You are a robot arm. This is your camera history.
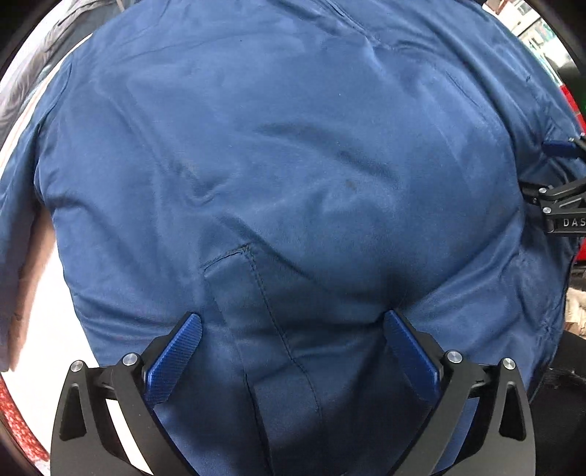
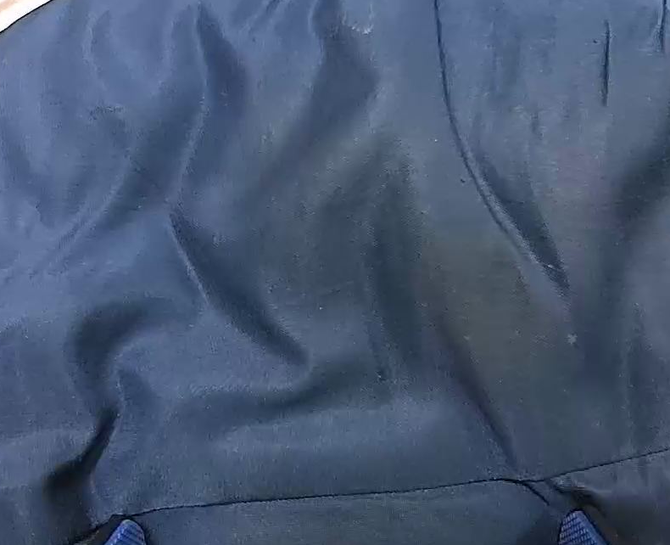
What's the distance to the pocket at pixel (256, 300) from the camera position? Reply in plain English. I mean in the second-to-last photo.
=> About 4.3 inches.
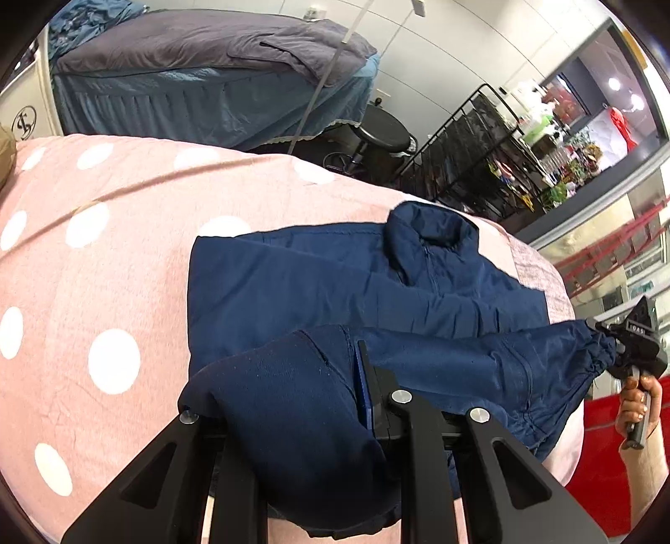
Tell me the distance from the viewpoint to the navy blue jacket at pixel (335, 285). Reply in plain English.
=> That's 9.7 inches.
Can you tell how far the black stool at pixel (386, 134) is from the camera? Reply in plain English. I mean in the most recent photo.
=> Depth: 36.8 inches.
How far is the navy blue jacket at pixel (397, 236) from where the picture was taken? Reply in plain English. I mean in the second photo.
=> Its depth is about 4.0 inches.
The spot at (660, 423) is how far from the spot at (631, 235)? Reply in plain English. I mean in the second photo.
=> That's roughly 1.5 inches.
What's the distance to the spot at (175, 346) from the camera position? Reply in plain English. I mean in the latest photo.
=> 8.5 inches.
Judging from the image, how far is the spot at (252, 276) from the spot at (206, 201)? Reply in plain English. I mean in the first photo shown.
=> About 1.8 inches, straight-line.
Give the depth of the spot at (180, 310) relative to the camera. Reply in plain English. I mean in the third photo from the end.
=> 4.2 inches.
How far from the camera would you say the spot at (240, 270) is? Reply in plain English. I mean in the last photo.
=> Roughly 8.7 inches.
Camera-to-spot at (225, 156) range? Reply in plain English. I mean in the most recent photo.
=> About 13.0 inches.
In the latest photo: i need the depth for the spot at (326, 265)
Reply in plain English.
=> I'd say 9.9 inches.
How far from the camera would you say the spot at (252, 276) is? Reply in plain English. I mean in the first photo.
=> Estimated at 4.3 inches.
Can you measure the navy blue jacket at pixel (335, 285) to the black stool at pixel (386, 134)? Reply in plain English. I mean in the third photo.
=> That's roughly 37.4 inches.
